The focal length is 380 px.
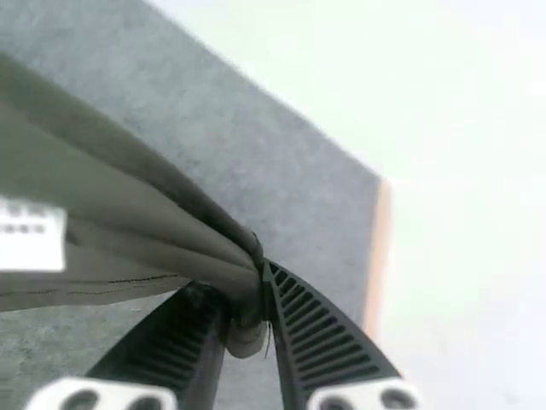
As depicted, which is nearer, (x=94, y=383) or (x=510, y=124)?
(x=94, y=383)

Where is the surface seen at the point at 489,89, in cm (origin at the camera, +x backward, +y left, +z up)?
(-44.4, -23.9, 13.3)

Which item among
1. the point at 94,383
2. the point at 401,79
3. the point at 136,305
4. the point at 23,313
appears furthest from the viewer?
the point at 401,79

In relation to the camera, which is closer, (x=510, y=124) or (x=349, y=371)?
(x=349, y=371)

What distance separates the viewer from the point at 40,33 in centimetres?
34.6

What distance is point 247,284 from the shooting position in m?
0.12

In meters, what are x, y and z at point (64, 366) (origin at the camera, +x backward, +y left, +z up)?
(-0.303, 0.171, -0.127)

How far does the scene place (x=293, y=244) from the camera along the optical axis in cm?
48.2

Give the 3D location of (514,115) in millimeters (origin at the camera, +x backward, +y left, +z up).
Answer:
(-462, -279, 107)

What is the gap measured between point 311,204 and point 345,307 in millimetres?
145

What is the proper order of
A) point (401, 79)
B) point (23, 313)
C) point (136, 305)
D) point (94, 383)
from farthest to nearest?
point (401, 79)
point (136, 305)
point (23, 313)
point (94, 383)

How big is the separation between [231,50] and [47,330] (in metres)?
0.36

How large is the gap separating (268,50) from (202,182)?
0.604ft

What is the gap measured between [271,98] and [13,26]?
0.935ft

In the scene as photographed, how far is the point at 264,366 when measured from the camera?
1.350ft

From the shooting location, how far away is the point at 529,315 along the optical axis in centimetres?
43.5

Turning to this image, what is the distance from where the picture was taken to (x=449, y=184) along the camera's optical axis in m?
0.55

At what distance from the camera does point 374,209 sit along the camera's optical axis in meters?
0.60

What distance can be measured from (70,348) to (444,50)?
460 millimetres

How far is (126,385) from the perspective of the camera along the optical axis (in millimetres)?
74

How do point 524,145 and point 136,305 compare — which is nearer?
point 136,305

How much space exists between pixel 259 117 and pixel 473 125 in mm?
272

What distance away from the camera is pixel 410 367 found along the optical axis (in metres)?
0.51
